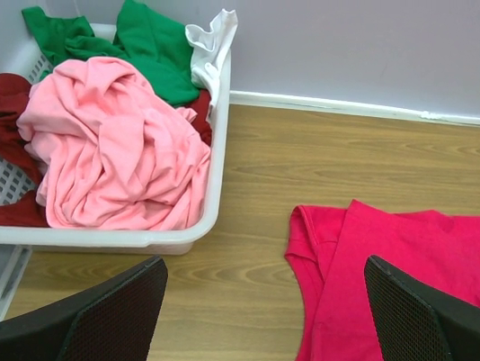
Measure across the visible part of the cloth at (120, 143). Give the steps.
Physical size ≈ 18.1 cm
Edges: (31, 143), (202, 143)
Apparent size = 202 − 31 = 171 px
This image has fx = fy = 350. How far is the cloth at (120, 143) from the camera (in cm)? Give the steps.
Distance = focal length × physical size ÷ apparent size = 350 × 18.1 ÷ 171 = 37.0 cm
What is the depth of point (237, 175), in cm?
51.3
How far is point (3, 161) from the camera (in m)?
0.39
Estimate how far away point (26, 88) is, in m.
0.41
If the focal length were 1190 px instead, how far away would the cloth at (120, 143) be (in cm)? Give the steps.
Distance = focal length × physical size ÷ apparent size = 1190 × 18.1 ÷ 171 = 126.0 cm
